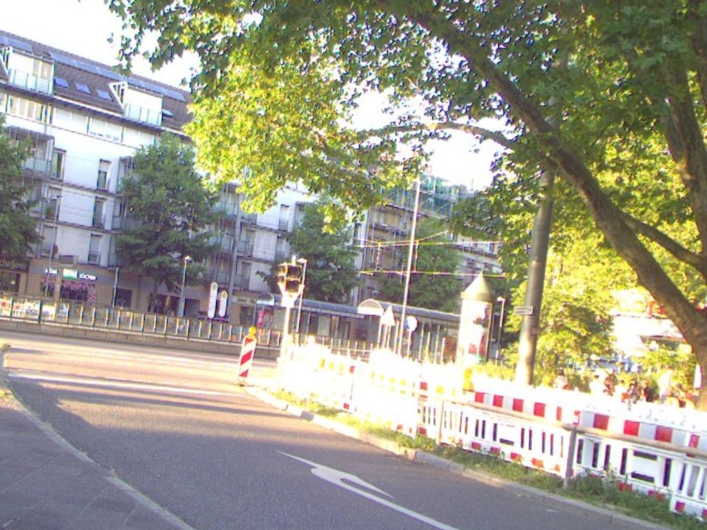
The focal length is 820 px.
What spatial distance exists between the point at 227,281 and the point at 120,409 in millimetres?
56132

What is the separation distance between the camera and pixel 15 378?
13.6 meters

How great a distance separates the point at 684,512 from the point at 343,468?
372 centimetres

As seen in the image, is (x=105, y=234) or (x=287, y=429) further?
(x=105, y=234)

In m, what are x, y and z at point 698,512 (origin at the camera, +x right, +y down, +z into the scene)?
(3.68, 2.61, 9.67)

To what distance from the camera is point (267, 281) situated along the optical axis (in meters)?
70.1

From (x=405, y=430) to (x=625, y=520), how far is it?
16.5 feet

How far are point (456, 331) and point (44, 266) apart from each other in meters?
29.3

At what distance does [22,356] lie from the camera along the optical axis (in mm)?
18817

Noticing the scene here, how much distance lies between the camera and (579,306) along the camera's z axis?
32959 millimetres

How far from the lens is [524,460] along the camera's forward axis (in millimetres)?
11947

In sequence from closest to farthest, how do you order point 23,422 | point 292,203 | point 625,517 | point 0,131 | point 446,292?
point 23,422 → point 625,517 → point 0,131 → point 292,203 → point 446,292

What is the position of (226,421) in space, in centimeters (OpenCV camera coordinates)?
(-197, 235, 1254)

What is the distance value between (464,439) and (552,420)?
186cm

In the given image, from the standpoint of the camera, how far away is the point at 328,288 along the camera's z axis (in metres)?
68.1

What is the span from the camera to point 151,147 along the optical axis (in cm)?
5988

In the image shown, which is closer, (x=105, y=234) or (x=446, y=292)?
(x=105, y=234)

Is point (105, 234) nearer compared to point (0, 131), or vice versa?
point (0, 131)

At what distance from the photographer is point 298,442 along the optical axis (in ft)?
38.3

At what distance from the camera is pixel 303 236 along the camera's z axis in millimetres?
68659

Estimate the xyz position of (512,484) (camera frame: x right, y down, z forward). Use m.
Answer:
(1.95, 2.67, 10.74)

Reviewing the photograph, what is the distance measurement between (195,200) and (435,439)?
159 ft

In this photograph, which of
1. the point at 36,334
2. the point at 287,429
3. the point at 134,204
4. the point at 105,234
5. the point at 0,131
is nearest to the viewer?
the point at 287,429
